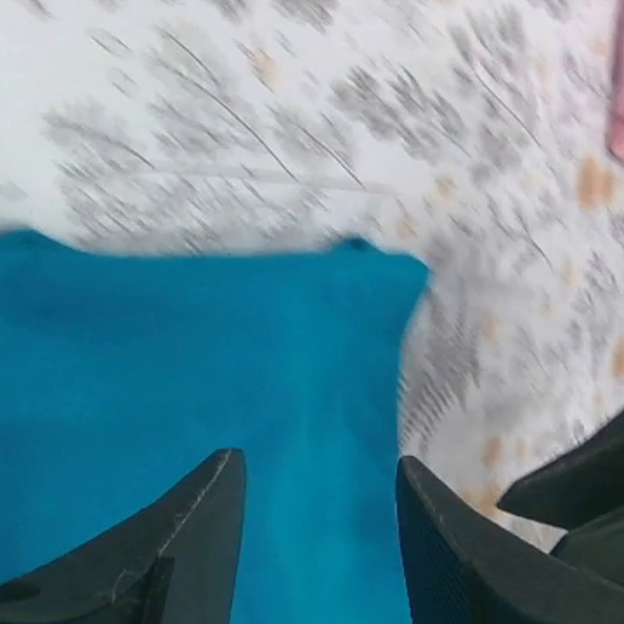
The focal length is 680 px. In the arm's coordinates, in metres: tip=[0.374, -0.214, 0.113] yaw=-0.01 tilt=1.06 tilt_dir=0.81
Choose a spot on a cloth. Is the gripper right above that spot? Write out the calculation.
Cloth: at (54, 382)
Going straight down, the gripper lands at: (83, 406)
Offset right in the picture ≈ -0.009 m
Offset up in the picture ≈ 0.008 m
Picture right, in the arm's axes = (cos(yaw), sin(yaw)) = (cos(-0.01), sin(-0.01)) = (1.000, -0.010)
Picture up, in the arm's axes = (-sin(yaw), cos(yaw)) = (0.010, 1.000)
Move = offset right · picture right + offset up · picture up = -0.009 · (1.000, -0.010) + 0.008 · (0.010, 1.000) = (-0.009, 0.008) m
New position = tip + move = (0.374, -0.214) + (-0.009, 0.008) = (0.365, -0.206) m
Distance to move = √((-0.009)² + 0.008²) = 0.012 m
Lined up (within 0.02 m)? 0.012 < 0.02, so yes
